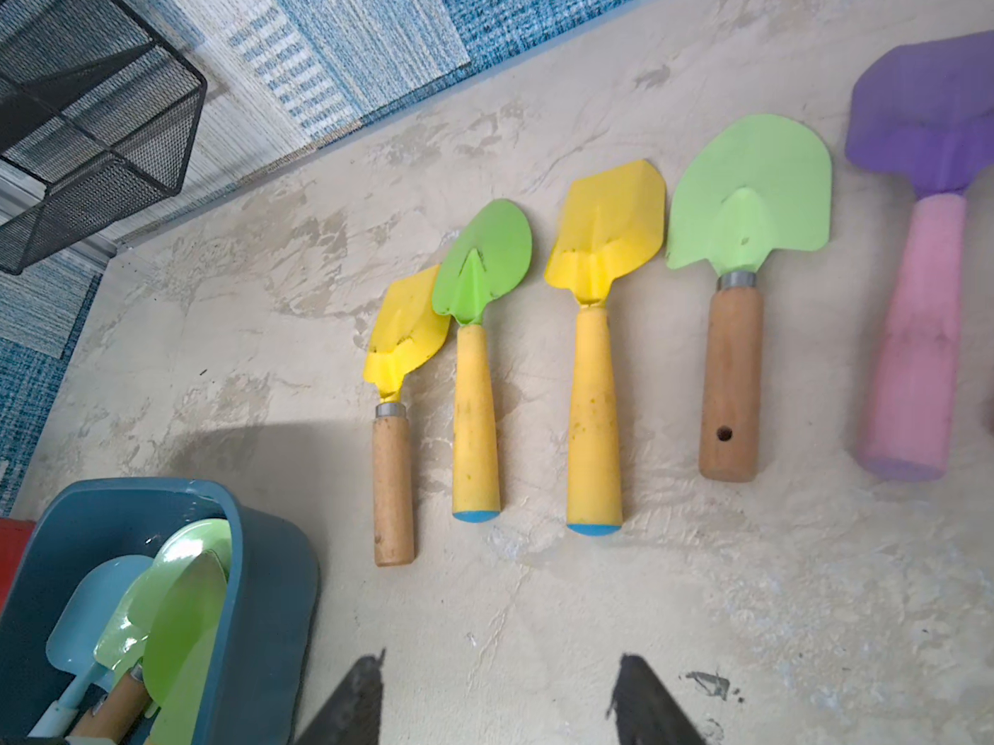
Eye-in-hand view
in gripper frame, up/down to the yellow shovel at (608, 242)? Use m.

The vertical component of the yellow shovel at (608, 242)'s offset from the gripper axis, in the wrist image, is 0.055 m up.

how far left right up down to get on the purple shovel at (953, 104)
Use m.

In the wrist camera view, aligning the jaws with the purple shovel at (953, 104) takes a move of 0.183 m right and 0.109 m up.

How far do the fingertips need to slide left or right to match up with the yellow shovel at (608, 242)? Use m.

The left/right displacement of the yellow shovel at (608, 242) relative to the tool tip is 0.054 m right.

Along the approach axis only, how far from the fingertips to the purple shovel at (953, 104)? Use m.

Depth-wise, along the approach, the purple shovel at (953, 104) lies in front of the fingers by 0.165 m.

Estimate depth: the yellow shovel at (608, 242). Use m.

The distance between the lens and the yellow shovel at (608, 242) is 0.244 m.

